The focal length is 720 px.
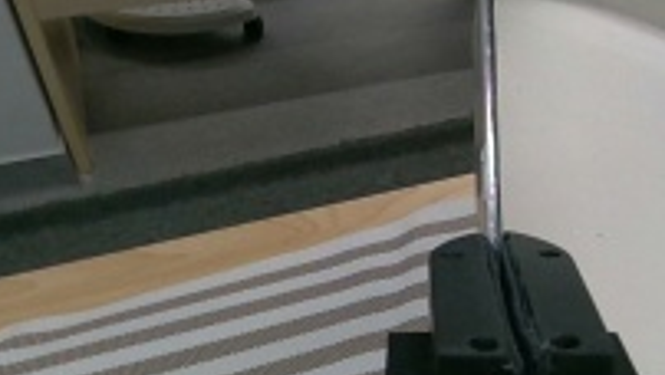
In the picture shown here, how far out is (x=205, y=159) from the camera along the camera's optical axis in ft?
4.985

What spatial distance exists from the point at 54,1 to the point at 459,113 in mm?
832

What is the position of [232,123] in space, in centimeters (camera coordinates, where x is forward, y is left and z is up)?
(162.1, 21.2, 13.6)

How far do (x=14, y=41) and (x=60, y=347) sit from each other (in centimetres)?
104.5

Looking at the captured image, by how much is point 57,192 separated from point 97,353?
1155mm

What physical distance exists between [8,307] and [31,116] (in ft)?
3.418

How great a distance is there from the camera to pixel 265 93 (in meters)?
1.705

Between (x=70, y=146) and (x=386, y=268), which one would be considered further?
(x=70, y=146)

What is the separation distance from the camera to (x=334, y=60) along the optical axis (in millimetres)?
1822

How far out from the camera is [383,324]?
36.3cm

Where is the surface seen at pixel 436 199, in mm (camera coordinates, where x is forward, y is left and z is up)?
(452, -67, -8)

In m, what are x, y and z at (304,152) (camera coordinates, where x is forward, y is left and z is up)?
(1.528, 0.052, 0.069)

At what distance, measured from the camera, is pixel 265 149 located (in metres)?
1.540

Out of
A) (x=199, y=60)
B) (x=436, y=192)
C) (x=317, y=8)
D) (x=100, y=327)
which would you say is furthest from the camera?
(x=317, y=8)

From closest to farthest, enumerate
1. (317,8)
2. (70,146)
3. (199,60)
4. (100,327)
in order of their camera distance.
(100,327) < (70,146) < (199,60) < (317,8)

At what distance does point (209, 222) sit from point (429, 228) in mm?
1015

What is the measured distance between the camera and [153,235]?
1.374 meters

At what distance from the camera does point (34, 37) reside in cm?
130.2

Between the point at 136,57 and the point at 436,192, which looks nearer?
the point at 436,192

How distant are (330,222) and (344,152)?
43.51 inches

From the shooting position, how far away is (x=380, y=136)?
157.7 cm

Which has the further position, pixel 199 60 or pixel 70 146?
pixel 199 60

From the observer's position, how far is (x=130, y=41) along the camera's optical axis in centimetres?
191.5
